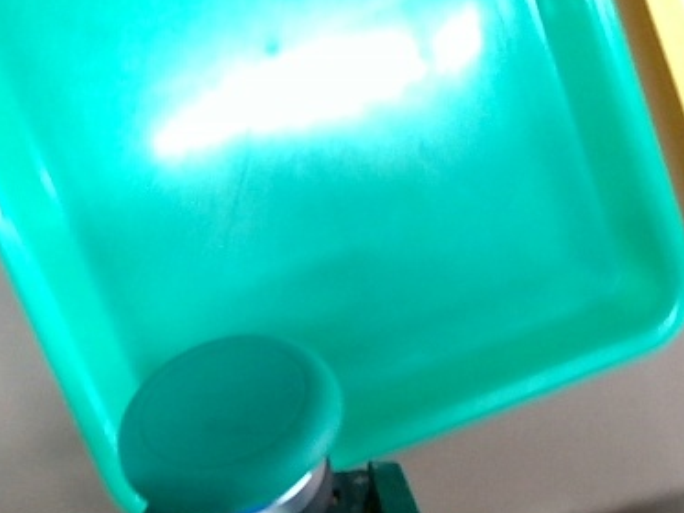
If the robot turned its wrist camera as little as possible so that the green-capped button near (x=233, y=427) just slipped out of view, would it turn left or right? right
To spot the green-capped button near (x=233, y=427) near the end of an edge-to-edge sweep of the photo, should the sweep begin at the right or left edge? right
